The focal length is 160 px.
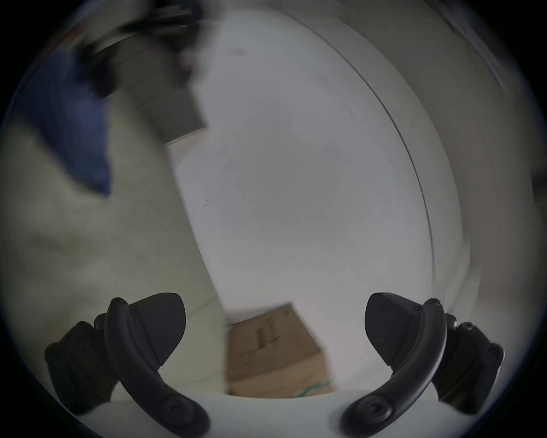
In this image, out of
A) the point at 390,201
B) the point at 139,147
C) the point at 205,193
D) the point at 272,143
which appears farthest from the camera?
the point at 390,201

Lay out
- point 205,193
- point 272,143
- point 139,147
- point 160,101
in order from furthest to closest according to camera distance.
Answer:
point 272,143, point 205,193, point 160,101, point 139,147

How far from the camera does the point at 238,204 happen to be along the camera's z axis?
113.8 centimetres

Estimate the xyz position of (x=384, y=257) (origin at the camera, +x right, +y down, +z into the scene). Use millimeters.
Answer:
(1145, 389, 1388)

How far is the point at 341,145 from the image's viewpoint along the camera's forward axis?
1354 mm

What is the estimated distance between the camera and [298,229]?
1.211 meters

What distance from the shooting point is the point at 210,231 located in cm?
107.8

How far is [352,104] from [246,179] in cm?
154.0

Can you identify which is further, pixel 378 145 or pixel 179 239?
pixel 378 145

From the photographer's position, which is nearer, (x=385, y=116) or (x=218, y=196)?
(x=218, y=196)

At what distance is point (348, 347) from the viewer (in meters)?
1.236

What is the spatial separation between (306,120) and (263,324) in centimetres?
168.6

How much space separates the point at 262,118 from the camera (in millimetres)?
1219

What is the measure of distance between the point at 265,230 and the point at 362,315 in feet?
4.321

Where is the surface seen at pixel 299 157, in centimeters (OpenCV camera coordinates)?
(21.6, -51.0, 126.0)

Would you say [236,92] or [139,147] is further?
[236,92]

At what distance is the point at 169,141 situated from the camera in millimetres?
884

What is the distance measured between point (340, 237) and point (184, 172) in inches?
52.58

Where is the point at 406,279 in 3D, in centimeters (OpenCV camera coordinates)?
(164.4, 74.6, 147.0)

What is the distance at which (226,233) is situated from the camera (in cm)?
110.4

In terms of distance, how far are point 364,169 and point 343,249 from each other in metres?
0.825

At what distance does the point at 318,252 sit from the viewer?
1229mm

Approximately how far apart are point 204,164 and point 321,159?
3.140 ft
